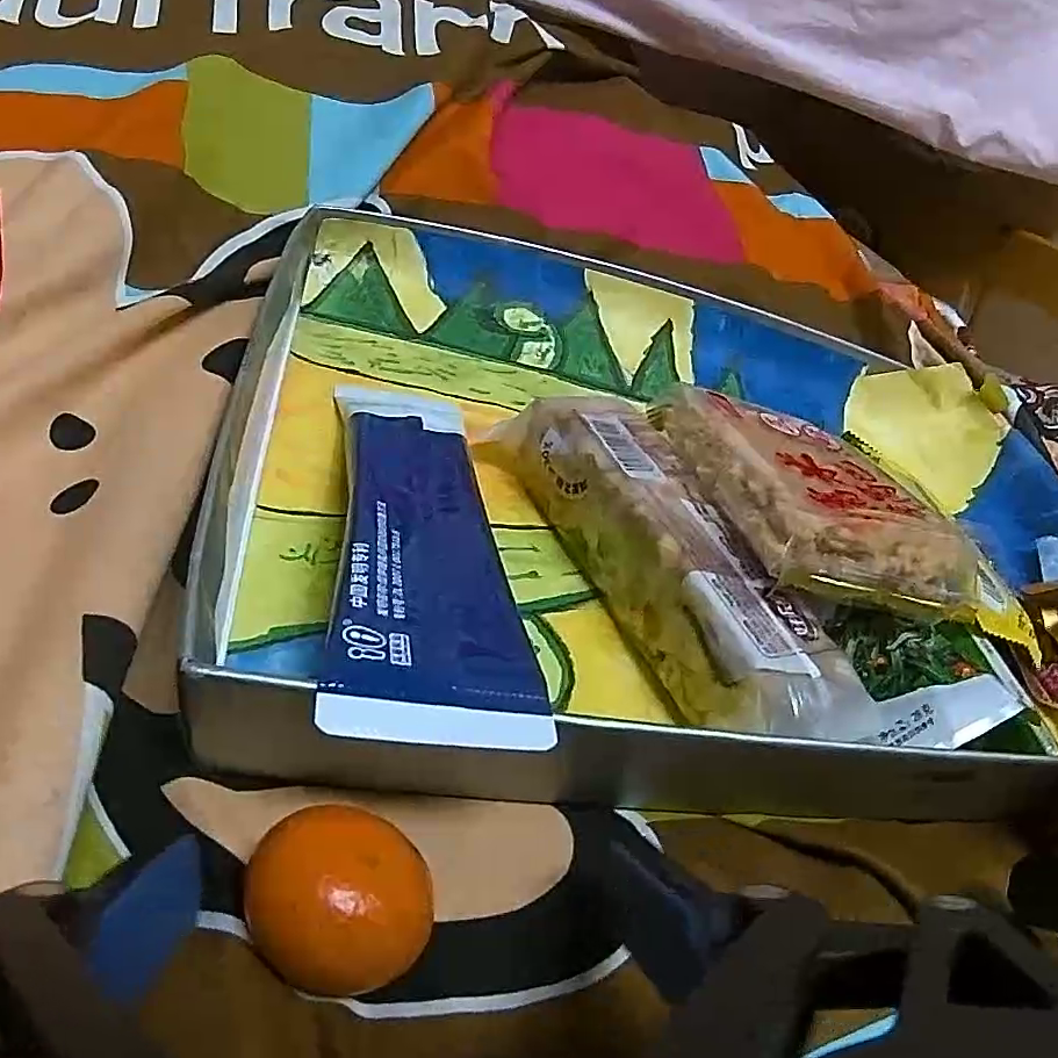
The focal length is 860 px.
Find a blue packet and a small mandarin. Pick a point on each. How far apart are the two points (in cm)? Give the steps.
Blue packet: at (430, 590), depth ≈ 18.1 cm
Small mandarin: at (338, 899), depth ≈ 13.2 cm
Difference in the image plane ≈ 5.4 cm
Depth difference = 18.1 − 13.2 = 4.9 cm
Straight-line distance = √(difference in the image plane² + depth difference²) = √(5.4² + 4.9²) = 7.3 cm
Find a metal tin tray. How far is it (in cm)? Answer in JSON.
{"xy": [632, 765], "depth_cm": 17.2}
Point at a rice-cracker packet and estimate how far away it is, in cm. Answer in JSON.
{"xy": [819, 510], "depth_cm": 20.0}
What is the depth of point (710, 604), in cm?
19.7
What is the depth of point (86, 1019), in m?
0.069
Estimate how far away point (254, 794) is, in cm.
16.8
